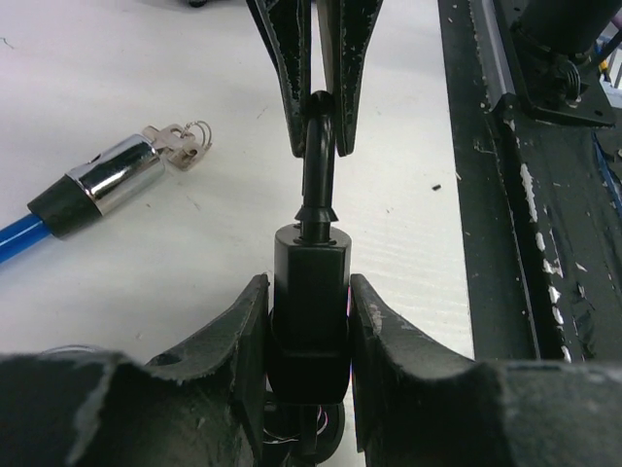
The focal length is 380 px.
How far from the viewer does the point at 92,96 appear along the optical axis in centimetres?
23.7

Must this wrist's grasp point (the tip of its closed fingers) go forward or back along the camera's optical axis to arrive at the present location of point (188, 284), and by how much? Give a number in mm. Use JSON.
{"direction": "forward", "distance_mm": 29}

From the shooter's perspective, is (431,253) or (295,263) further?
(431,253)

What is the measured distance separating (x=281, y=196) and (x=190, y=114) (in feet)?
0.277

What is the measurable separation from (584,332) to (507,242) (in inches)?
2.65

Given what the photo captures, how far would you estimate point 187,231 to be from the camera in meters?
0.193

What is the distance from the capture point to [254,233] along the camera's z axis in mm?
198

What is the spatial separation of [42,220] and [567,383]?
7.79 inches

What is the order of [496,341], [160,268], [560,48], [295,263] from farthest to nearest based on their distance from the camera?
[560,48], [496,341], [160,268], [295,263]

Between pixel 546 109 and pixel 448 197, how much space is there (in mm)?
121

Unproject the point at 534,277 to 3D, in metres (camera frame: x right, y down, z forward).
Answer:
(0.125, 0.026, 0.216)

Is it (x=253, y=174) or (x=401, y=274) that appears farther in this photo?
(x=253, y=174)

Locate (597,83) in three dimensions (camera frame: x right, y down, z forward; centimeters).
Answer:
(22.8, -12.2, 30.5)

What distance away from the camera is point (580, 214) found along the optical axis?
23.5cm

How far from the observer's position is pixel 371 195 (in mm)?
223

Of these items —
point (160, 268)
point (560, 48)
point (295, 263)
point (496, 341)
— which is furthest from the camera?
point (560, 48)

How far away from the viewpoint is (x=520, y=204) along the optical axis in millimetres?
243

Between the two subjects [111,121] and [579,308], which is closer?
[579,308]

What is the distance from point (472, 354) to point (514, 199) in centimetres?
12.2

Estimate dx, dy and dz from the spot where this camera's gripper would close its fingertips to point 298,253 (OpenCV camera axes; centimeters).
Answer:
(-0.3, -1.3, -4.1)

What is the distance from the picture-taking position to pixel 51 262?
175 millimetres

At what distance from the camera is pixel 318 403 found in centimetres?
11.0

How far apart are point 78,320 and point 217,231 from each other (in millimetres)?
73

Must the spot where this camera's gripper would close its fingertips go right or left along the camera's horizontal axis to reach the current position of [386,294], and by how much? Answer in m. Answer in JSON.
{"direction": "right", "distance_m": 0.037}

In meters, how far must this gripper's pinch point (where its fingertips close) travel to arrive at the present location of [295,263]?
0.042

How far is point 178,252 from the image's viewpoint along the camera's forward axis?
0.186m

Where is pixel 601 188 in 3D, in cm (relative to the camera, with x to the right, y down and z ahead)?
(18.9, -3.0, 25.0)
